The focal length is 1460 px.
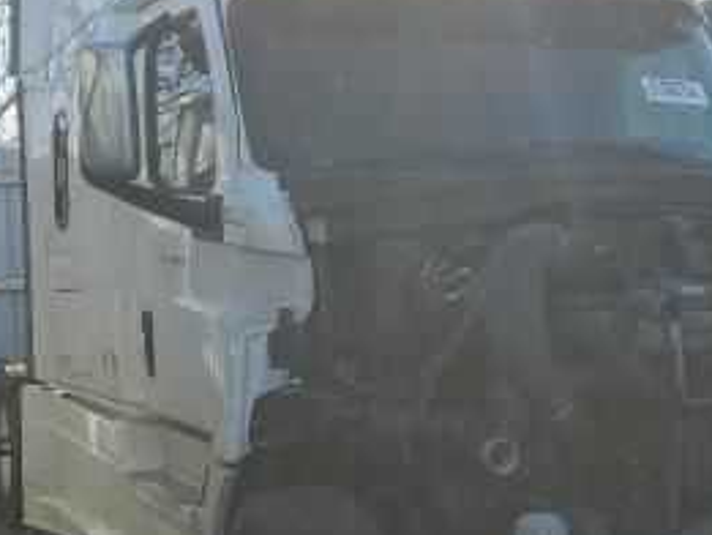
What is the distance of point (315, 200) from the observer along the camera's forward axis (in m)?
4.64

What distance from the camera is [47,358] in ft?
25.3

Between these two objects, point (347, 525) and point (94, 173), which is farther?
point (94, 173)

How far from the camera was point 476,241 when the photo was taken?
4.53m

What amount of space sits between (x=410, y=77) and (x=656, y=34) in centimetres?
105

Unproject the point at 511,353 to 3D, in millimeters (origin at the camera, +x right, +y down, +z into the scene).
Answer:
(433, 239, 4045)

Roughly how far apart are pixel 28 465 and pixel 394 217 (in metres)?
4.23

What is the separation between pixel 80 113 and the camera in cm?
574

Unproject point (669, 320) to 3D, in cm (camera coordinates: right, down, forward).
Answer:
(88, 15, 406)

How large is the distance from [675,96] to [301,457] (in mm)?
1954

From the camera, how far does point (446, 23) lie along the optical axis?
17.0ft

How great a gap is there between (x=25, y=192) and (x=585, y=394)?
15.2 feet

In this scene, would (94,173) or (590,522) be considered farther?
(94,173)

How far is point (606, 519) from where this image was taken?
405 centimetres

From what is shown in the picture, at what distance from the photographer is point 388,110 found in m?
4.99

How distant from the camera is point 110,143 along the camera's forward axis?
17.1 feet

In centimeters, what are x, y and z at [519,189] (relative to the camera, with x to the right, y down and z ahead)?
(50, -24, 449)

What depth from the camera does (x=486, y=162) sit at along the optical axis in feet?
15.8

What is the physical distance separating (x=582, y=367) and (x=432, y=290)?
0.59m

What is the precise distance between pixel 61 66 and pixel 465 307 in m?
3.41

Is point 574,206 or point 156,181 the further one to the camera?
point 156,181
